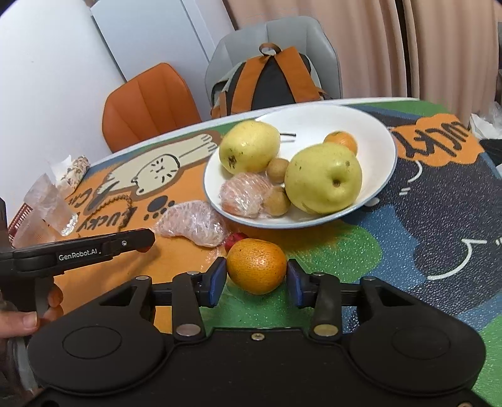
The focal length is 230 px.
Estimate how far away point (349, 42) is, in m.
1.04
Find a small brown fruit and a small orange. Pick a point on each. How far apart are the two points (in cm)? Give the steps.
Small brown fruit: at (276, 201), depth: about 20.7 cm
Small orange: at (255, 262), depth: about 13.2 cm
Difference in the image plane: about 4.1 cm
Depth difference = 20.7 - 13.2 = 7.5 cm
Distance = sqrt(difference in the image plane^2 + depth difference^2) = sqrt(4.1^2 + 7.5^2) = 8.5 cm
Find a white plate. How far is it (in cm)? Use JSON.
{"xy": [312, 122], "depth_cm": 29.1}
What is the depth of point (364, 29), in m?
0.96
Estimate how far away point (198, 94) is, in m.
1.01
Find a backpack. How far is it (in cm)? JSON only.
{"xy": [264, 81], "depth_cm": 61.2}
